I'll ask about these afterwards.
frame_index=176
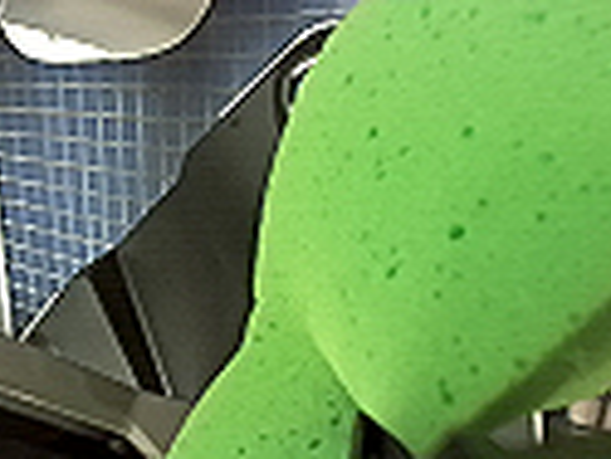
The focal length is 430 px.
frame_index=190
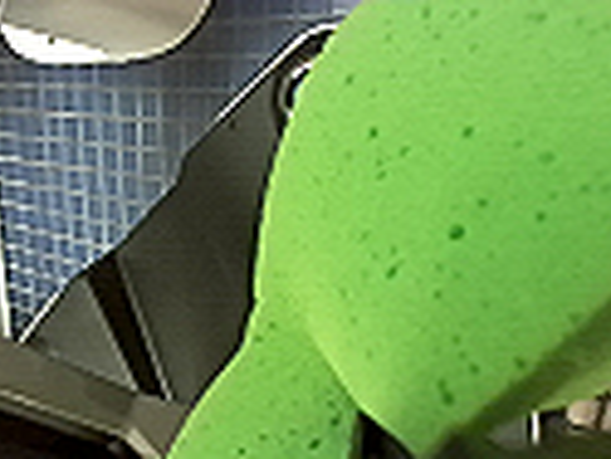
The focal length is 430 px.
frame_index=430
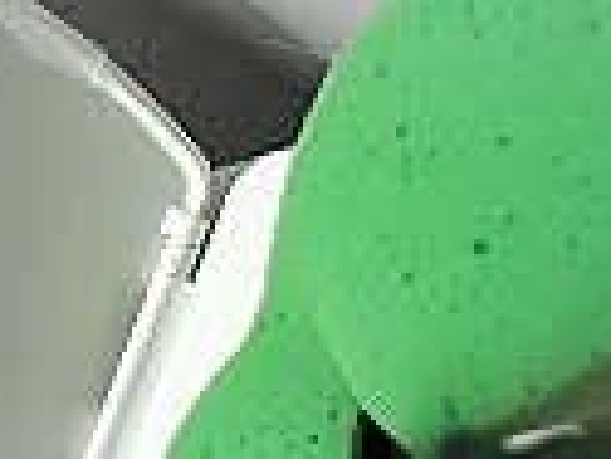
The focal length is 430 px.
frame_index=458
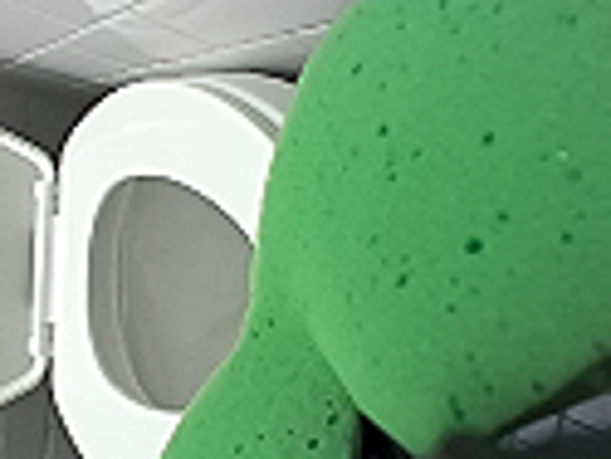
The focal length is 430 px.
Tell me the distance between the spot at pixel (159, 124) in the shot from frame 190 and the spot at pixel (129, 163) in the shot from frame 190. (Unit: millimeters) 107
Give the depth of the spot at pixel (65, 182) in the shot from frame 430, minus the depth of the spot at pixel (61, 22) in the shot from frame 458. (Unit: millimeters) -111
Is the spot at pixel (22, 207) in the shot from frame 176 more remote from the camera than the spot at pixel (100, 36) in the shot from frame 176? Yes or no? yes
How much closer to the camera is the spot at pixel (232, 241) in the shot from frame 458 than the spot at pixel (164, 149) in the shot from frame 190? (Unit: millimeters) 167
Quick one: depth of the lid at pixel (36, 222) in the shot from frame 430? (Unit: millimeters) 254
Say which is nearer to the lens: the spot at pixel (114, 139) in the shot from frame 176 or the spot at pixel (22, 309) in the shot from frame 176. spot at pixel (114, 139) in the shot from frame 176
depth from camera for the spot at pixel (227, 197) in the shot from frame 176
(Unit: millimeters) 396
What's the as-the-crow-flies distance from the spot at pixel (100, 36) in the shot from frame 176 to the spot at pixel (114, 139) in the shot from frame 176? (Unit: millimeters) 203
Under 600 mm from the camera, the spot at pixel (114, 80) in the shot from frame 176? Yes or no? no
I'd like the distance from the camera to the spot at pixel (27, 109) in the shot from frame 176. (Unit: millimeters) 919
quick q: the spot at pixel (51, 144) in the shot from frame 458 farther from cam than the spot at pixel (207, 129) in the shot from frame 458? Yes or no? yes
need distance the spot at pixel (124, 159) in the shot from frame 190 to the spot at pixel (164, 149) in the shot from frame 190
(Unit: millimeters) 102
